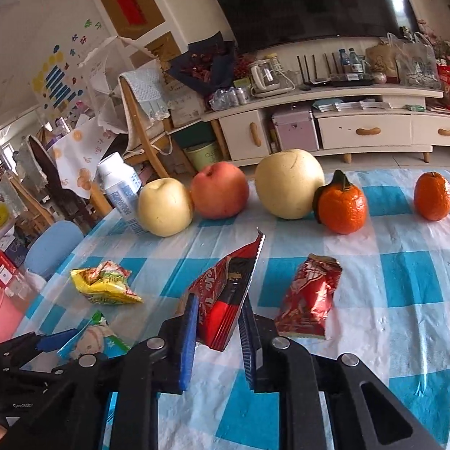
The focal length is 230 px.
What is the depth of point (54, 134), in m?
1.143
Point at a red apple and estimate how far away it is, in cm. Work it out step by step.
Position in the image: (220, 188)
Edges: (192, 199), (247, 182)
Size in the image = sqrt((247 - 192)^2 + (199 - 182)^2) = 58 px
True size: about 7.3 cm
Depth = focal length * true size / size in the image = 230 * 7.3 / 58 = 28.9 cm
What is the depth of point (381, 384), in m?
0.049
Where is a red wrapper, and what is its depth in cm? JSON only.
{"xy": [307, 304], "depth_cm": 13.9}
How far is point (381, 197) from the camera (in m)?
0.217
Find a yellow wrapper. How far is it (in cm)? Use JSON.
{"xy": [105, 284], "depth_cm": 21.6}
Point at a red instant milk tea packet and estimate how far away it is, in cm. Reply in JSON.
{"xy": [220, 290], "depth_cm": 11.6}
